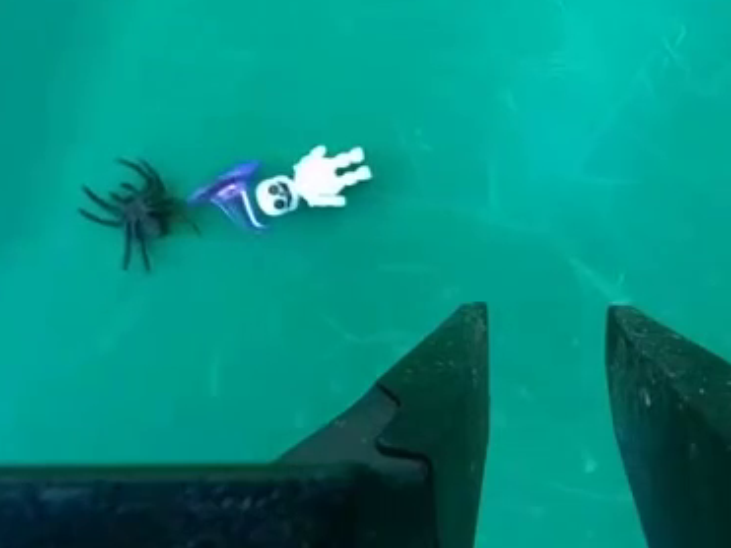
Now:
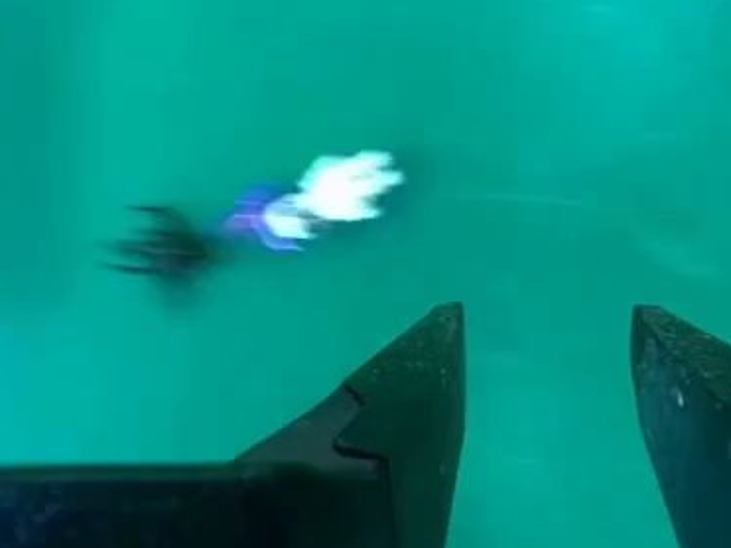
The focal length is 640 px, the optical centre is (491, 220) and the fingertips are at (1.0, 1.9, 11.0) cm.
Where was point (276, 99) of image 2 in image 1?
[268, 87]
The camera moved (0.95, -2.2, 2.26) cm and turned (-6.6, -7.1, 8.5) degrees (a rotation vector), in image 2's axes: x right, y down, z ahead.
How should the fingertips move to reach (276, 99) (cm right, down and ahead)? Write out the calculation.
In image 1: (268, 87)
Lens distortion: small
Without the rotation = (268, 87) rotated by (6.6, 7.1, -8.5) degrees = (326, 43)
Disparity in y = 43 − 99 = -56 px
Pixels from centre = 43 − 220 = -177 px
Depth = (focal length × move down − pixels from centre × move ahead) ÷ disparity = (640 × (-2.2) − (-177) × 2.26) ÷ (-56) = (-1408 − (-400.02)) ÷ (-56) = -1007.98 ÷ (-56) = 18.0 cm
Right of the camera = (x − centre x) × depth ÷ focal length = (276 − 491) × 18.0 ÷ 640 = -6.0 cm
Down from the camera = (y − centre y) × depth ÷ focal length = (99 − 220) × 18.0 ÷ 640 = -3.4 cm
From the fingertips = (right, down, depth) − fingertips = (-6.0, -3.4, 18.0) − (1.0, 1.9, 11.0) = (-7.0, -5.3, 7.0) cm
Between the fingers? no
